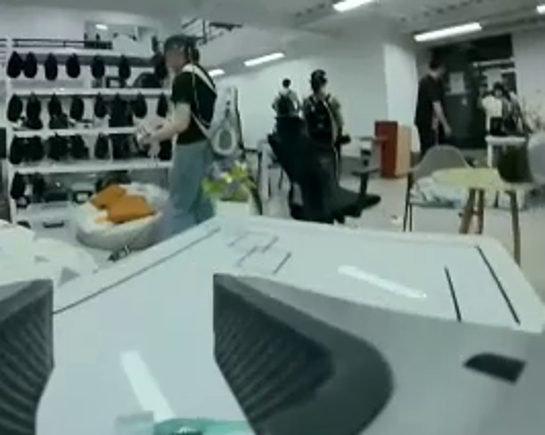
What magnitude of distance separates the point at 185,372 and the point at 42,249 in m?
0.739

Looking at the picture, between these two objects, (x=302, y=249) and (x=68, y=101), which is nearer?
(x=302, y=249)

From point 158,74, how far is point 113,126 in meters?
0.801

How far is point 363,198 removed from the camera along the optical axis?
7.585 ft

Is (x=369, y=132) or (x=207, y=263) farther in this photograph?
(x=369, y=132)

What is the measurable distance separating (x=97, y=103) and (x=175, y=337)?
2942mm

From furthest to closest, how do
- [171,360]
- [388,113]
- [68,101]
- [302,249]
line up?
[388,113] → [68,101] → [302,249] → [171,360]

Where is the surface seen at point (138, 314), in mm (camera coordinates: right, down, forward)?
(-151, 125, 358)

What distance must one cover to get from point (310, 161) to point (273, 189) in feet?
8.646

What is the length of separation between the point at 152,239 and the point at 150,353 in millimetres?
2353

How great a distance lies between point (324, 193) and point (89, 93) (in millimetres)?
2282

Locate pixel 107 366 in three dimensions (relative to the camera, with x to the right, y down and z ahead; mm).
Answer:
(-142, 153, 270)

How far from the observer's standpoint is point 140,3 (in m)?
3.009

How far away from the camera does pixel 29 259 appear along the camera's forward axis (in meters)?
0.681

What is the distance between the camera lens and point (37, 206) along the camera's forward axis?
2.397 meters

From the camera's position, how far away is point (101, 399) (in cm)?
23.3

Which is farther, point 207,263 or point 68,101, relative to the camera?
point 68,101

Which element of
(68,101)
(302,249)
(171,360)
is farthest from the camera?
(68,101)

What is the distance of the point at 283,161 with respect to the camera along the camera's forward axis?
2293 mm

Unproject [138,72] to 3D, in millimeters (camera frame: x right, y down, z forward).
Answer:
(-1379, -1563, 2905)

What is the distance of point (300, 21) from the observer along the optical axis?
439.4 centimetres

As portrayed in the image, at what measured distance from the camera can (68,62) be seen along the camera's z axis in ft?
7.157

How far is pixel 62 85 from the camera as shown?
224.1cm
